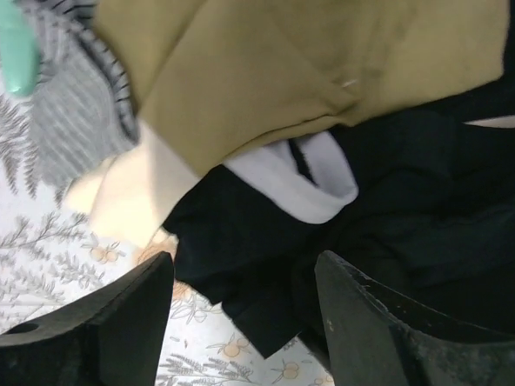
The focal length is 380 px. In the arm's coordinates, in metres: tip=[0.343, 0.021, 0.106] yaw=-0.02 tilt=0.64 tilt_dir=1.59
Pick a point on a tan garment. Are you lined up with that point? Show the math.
Tan garment: at (309, 61)
Going straight down, the gripper lands at: (247, 230)
Gap right in the picture ~ 0.031 m
Gap up in the picture ~ 0.084 m
Picture right, in the arm's axes = (cos(yaw), sin(yaw)) = (cos(-0.02), sin(-0.02)) = (1.000, -0.020)
Picture up, in the arm's axes = (-sin(yaw), cos(yaw)) = (0.020, 1.000)
Move = gap right * picture right + gap up * picture up = 0.031 * (1.000, -0.020) + 0.084 * (0.020, 1.000) = (0.033, 0.083) m
Target = tip + move = (0.343, 0.021) + (0.033, 0.083) = (0.376, 0.104) m
Distance to move = sqrt(0.033**2 + 0.083**2) = 0.089 m
Lined up (within 0.02 m)? 0.089 >= 0.02, so no
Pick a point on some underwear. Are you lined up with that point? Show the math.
Underwear: at (257, 230)
Going straight down, the gripper lands at: (247, 230)
Gap right in the picture ~ 0.004 m
Gap up in the picture ~ 0.000 m
Picture right, in the arm's axes = (cos(yaw), sin(yaw)) = (cos(-0.02), sin(-0.02)) = (1.000, -0.020)
Picture up, in the arm's axes = (-sin(yaw), cos(yaw)) = (0.020, 1.000)
Move = gap right * picture right + gap up * picture up = 0.004 * (1.000, -0.020) + 0.000 * (0.020, 1.000) = (0.004, 0.000) m
Target = tip + move = (0.343, 0.021) + (0.004, 0.000) = (0.347, 0.021) m
Distance to move = sqrt(0.004**2 + 0.000**2) = 0.004 m
Lined up (within 0.02 m)? 0.004 < 0.02, so yes
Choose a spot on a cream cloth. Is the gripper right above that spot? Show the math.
Cream cloth: at (126, 191)
Going straight down, the gripper lands at: (247, 230)
Gap right in the picture ~ -0.065 m
Gap up in the picture ~ 0.018 m
Picture right, in the arm's axes = (cos(yaw), sin(yaw)) = (cos(-0.02), sin(-0.02)) = (1.000, -0.020)
Picture up, in the arm's axes = (-sin(yaw), cos(yaw)) = (0.020, 1.000)
Move = gap right * picture right + gap up * picture up = -0.065 * (1.000, -0.020) + 0.018 * (0.020, 1.000) = (-0.065, 0.019) m
Target = tip + move = (0.343, 0.021) + (-0.065, 0.019) = (0.278, 0.040) m
Distance to move = sqrt((-0.065)**2 + 0.019**2) = 0.068 m
Lined up (within 0.02 m)? 0.068 >= 0.02, so no
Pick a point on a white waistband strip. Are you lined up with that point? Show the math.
White waistband strip: at (300, 187)
Going straight down, the gripper lands at: (247, 230)
Gap right in the picture ~ 0.025 m
Gap up in the picture ~ 0.023 m
Picture right, in the arm's axes = (cos(yaw), sin(yaw)) = (cos(-0.02), sin(-0.02)) = (1.000, -0.020)
Picture up, in the arm's axes = (-sin(yaw), cos(yaw)) = (0.020, 1.000)
Move = gap right * picture right + gap up * picture up = 0.025 * (1.000, -0.020) + 0.023 * (0.020, 1.000) = (0.025, 0.022) m
Target = tip + move = (0.343, 0.021) + (0.025, 0.022) = (0.368, 0.043) m
Distance to move = sqrt(0.025**2 + 0.022**2) = 0.033 m
Lined up (within 0.02 m)? 0.033 >= 0.02, so no
